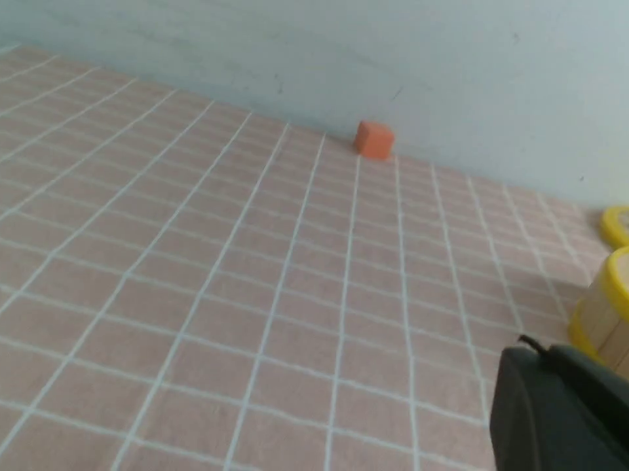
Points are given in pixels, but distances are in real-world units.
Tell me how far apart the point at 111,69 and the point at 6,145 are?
29.7 centimetres

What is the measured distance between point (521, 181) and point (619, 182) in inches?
5.21

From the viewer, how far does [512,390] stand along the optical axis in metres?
0.106

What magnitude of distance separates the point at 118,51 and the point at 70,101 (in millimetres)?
180

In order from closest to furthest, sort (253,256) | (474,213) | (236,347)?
(236,347) < (253,256) < (474,213)

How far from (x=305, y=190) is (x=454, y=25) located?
295mm

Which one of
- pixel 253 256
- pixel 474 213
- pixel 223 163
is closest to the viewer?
pixel 253 256

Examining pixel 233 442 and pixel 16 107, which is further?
pixel 16 107

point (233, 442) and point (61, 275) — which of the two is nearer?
point (233, 442)

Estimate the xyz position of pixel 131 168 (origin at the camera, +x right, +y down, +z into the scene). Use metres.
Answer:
(-0.148, -0.054, 0.477)

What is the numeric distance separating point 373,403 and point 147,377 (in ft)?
0.400

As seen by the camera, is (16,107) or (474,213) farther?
(474,213)

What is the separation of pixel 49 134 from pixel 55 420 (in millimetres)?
301

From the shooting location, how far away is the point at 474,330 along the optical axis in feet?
1.371

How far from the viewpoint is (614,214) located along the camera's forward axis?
68.4cm

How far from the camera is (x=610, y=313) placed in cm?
42.5

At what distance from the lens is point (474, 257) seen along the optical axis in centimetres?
51.7

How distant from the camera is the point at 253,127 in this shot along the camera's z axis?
2.072 ft

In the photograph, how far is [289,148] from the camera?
61.0 cm

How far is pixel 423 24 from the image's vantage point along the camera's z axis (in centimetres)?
67.9

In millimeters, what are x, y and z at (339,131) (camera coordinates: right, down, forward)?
(29, -124, 704)

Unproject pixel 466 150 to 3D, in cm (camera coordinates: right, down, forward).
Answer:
(19.3, -10.7, 75.3)

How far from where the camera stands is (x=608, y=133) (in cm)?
73.4
